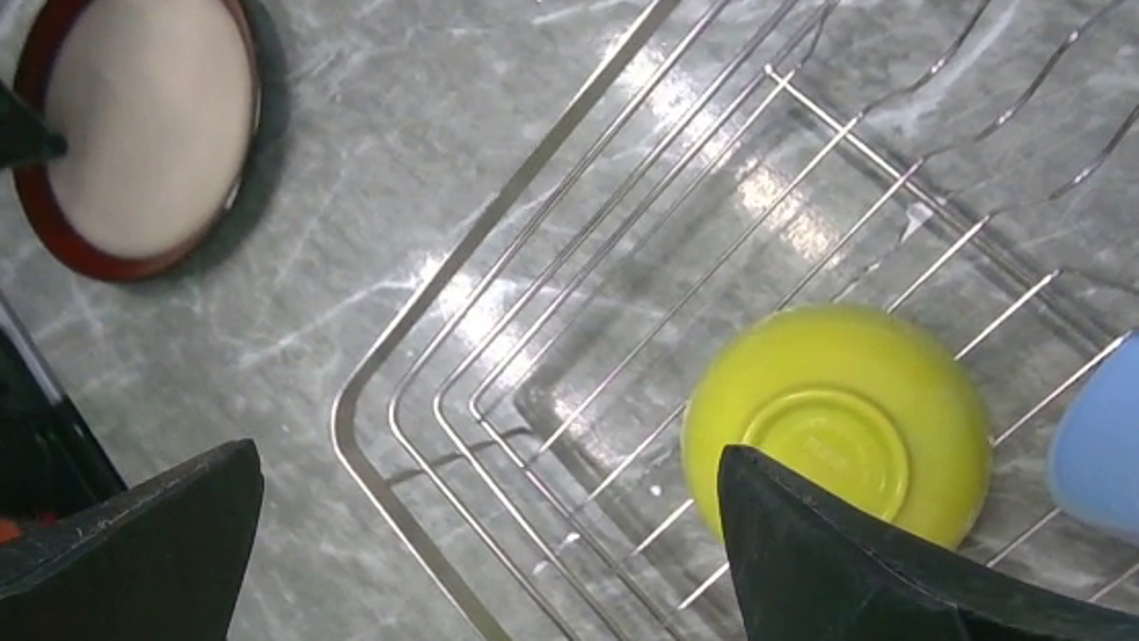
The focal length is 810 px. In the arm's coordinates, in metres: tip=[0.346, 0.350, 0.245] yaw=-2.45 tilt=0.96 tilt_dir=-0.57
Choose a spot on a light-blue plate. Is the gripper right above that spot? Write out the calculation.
Light-blue plate: at (1111, 437)
Going straight down, the gripper lands at: (681, 420)
Error right in the image ≈ 0.130 m
Error up in the image ≈ -0.001 m
Image right, in the arm's axes = (cos(yaw), sin(yaw)) = (cos(-2.45), sin(-2.45)) = (-0.770, -0.638)
Image up, in the arm's axes = (-sin(yaw), cos(yaw)) = (0.638, -0.770)
Move = error right · image right + error up · image up = 0.130 · (-0.770, -0.638) + (-0.001) · (0.638, -0.770) = (-0.101, -0.082) m
New position = tip + move = (0.346, 0.350) + (-0.101, -0.082) = (0.245, 0.268) m
Distance to move = √((-0.101)² + (-0.082)²) = 0.130 m
Lined up (within 0.02 m)? 0.130 ≥ 0.02, so no
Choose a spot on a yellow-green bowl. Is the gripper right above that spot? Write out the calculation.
Yellow-green bowl: at (842, 429)
Going straight down, the gripper lands at: (681, 420)
Error right in the image ≈ 0.058 m
Error up in the image ≈ -0.001 m
Image right, in the arm's axes = (cos(yaw), sin(yaw)) = (cos(-2.45), sin(-2.45)) = (-0.770, -0.638)
Image up, in the arm's axes = (-sin(yaw), cos(yaw)) = (0.638, -0.770)
Move = error right · image right + error up · image up = 0.058 · (-0.770, -0.638) + (-0.001) · (0.638, -0.770) = (-0.045, -0.036) m
New position = tip + move = (0.346, 0.350) + (-0.045, -0.036) = (0.301, 0.314) m
Distance to move = √((-0.045)² + (-0.036)²) = 0.058 m
Lined up (within 0.02 m)? 0.058 ≥ 0.02, so no
